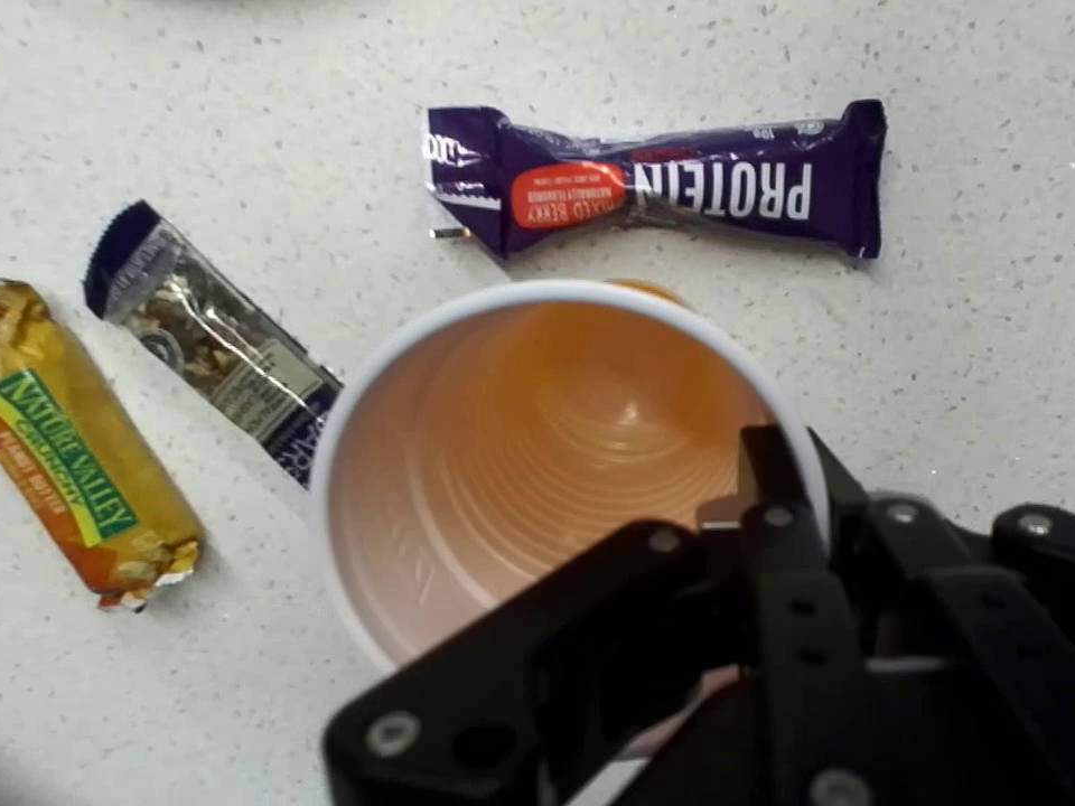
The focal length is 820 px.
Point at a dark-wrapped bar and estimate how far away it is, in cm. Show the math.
Pixel: (217, 329)
Endpoints: (185, 381), (251, 301)
Size in the image = sqrt((251 - 185)^2 + (381 - 301)^2) = 104 px
True size ≈ 3.6 cm
Depth = focal length * true size / size in the image = 820 * 3.6 / 104 = 28.4 cm
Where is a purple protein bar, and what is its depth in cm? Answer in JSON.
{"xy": [697, 200], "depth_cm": 25.1}
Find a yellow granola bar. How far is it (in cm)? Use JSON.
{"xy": [76, 449], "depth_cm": 28.9}
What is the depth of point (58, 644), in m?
0.343
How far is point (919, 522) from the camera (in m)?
0.124
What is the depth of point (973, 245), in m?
0.278
